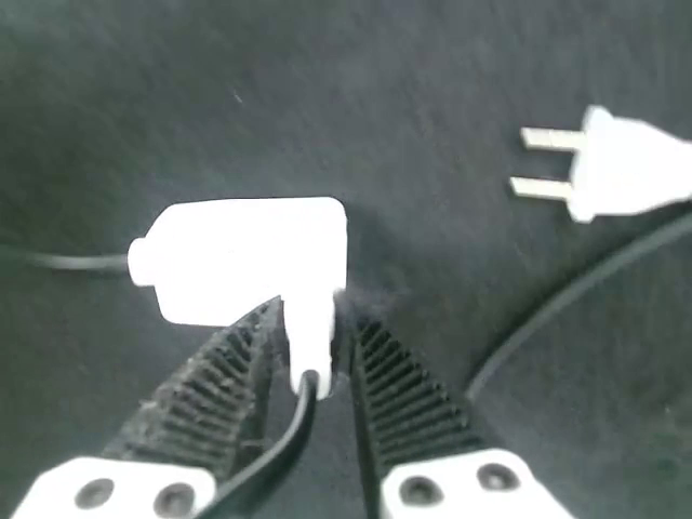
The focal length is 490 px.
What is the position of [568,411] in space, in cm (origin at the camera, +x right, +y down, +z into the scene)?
(7.4, 5.2, 16.1)

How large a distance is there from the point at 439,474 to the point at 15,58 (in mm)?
129

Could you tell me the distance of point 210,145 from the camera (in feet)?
0.407

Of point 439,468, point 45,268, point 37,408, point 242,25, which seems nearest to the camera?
point 439,468

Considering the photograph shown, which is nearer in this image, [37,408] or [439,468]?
[439,468]

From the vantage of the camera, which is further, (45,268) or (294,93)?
(45,268)

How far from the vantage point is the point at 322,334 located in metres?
0.117

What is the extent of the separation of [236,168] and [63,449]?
0.124 metres

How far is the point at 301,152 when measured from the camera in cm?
12.4

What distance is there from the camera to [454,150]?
123 millimetres

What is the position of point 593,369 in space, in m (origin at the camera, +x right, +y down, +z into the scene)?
(0.078, 0.036, 0.153)

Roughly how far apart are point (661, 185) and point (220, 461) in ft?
0.384

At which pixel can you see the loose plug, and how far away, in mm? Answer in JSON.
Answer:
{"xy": [622, 162], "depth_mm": 119}

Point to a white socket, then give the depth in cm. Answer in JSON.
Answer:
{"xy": [239, 261], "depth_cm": 12.0}

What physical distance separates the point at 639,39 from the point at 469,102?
39 millimetres

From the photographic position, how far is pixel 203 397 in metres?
0.094

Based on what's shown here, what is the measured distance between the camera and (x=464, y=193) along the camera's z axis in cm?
12.8

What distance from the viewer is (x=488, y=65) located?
11.4 centimetres

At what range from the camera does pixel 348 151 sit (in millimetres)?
124
